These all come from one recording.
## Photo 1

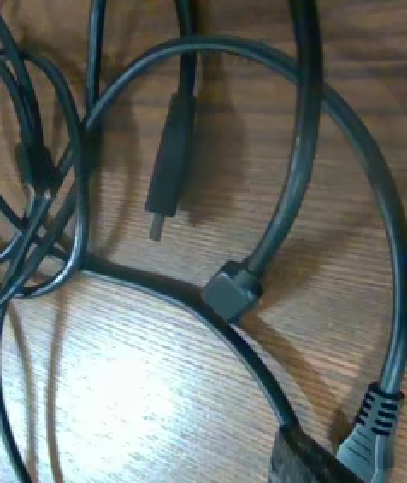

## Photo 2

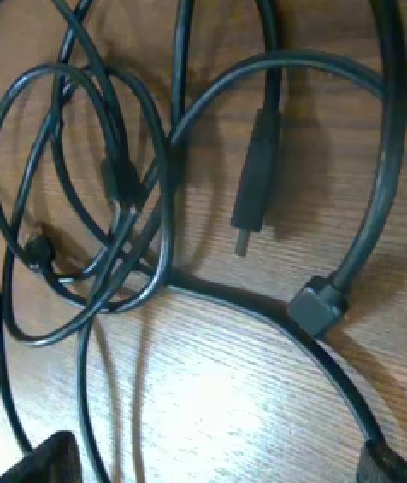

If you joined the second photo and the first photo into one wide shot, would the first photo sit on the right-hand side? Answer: Yes
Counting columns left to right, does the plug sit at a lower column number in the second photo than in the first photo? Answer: No
